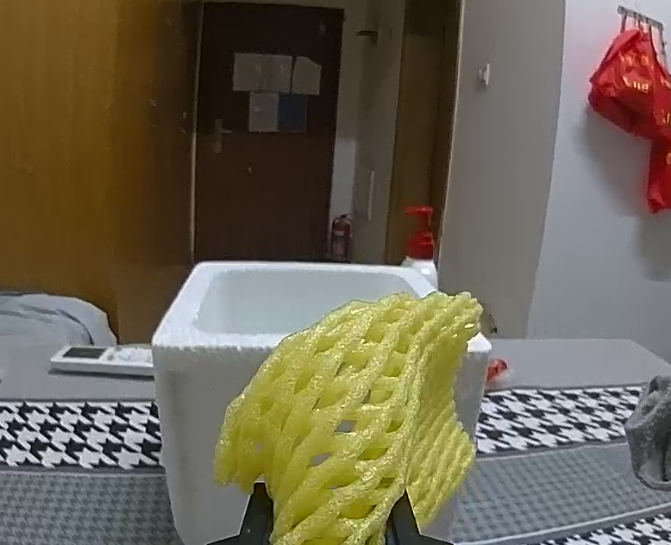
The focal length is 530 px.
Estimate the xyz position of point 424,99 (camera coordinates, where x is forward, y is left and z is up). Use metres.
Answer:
(2.724, -0.472, 0.937)

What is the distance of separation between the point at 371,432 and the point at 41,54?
1515 millimetres

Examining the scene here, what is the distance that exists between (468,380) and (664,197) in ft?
4.942

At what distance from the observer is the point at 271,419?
0.100m

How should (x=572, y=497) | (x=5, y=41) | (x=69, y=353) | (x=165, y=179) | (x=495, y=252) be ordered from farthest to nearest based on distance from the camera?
1. (x=165, y=179)
2. (x=495, y=252)
3. (x=5, y=41)
4. (x=69, y=353)
5. (x=572, y=497)

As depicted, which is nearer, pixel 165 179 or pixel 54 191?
pixel 54 191

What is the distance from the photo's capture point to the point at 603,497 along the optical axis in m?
0.364

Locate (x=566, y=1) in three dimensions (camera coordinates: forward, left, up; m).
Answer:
(1.324, -0.668, 0.829)

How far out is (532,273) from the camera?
1550 millimetres

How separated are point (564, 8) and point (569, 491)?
4.732ft

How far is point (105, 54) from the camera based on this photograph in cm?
125.2

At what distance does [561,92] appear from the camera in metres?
1.390

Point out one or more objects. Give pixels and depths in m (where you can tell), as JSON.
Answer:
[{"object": "white foam box", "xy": [203, 365], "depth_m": 0.237}, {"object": "remote", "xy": [103, 359], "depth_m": 0.537}, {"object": "yellow foam net", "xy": [354, 442]}]

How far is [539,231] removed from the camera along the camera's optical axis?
1517mm

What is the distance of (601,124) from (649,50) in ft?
0.968

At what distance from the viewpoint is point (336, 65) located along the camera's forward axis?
144.11 inches

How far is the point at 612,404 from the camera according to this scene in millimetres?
532

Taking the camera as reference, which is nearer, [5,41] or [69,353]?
[69,353]
